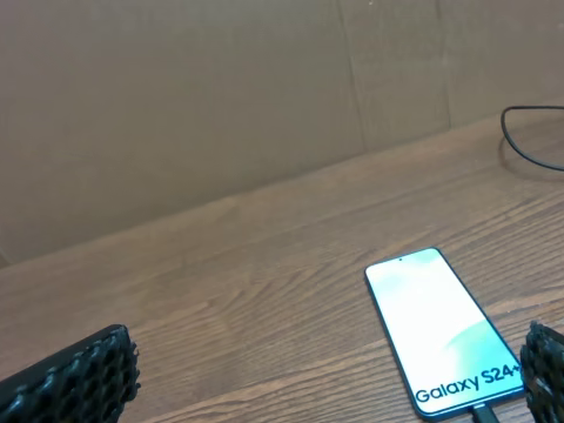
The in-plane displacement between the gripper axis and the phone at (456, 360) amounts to 4 inches to the right and 5 inches down.
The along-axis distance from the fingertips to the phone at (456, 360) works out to 5 inches.
